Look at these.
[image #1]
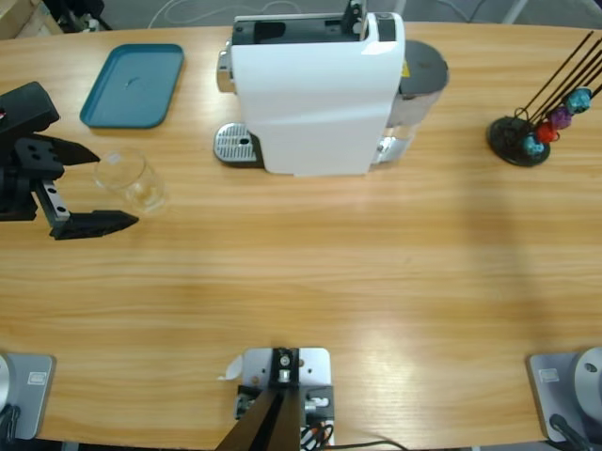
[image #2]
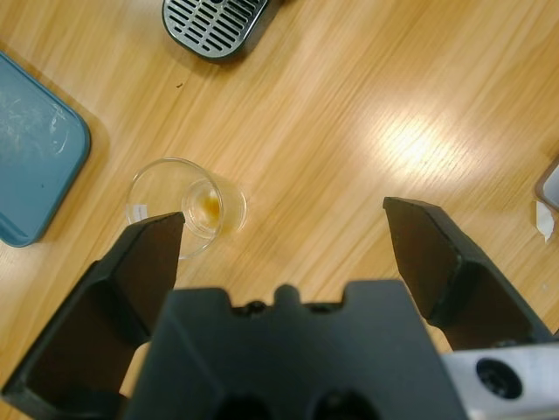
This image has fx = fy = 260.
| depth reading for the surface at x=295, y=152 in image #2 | 0.251 m |
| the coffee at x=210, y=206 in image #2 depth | 0.262 m |
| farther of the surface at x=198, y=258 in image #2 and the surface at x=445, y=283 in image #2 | The surface at x=198, y=258 in image #2 |
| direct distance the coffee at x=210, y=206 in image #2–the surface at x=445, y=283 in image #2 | 0.226 m |
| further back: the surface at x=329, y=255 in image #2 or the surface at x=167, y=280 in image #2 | The surface at x=329, y=255 in image #2 |
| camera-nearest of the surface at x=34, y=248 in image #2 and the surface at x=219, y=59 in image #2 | The surface at x=219, y=59 in image #2 |
